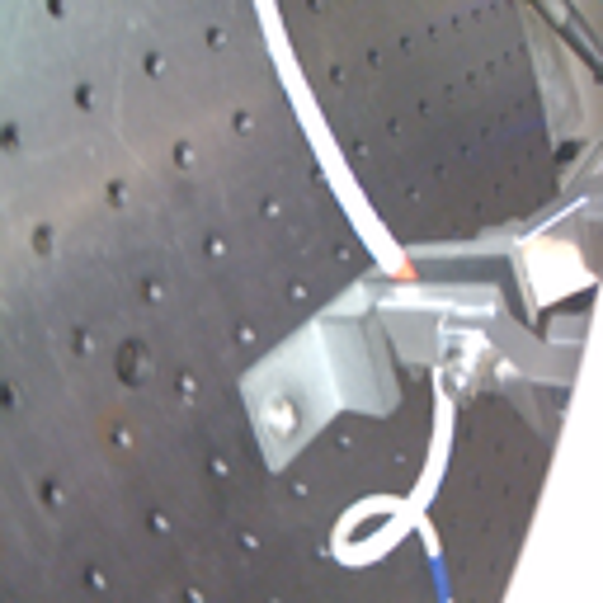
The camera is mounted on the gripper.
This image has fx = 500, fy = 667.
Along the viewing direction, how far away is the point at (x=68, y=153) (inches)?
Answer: 5 inches
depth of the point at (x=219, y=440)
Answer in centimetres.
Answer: 16 centimetres
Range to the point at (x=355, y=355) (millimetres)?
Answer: 169 millimetres
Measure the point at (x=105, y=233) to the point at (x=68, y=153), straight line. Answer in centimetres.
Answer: 2 centimetres
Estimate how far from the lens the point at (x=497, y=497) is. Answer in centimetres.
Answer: 26 centimetres
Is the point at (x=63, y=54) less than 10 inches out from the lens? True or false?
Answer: true
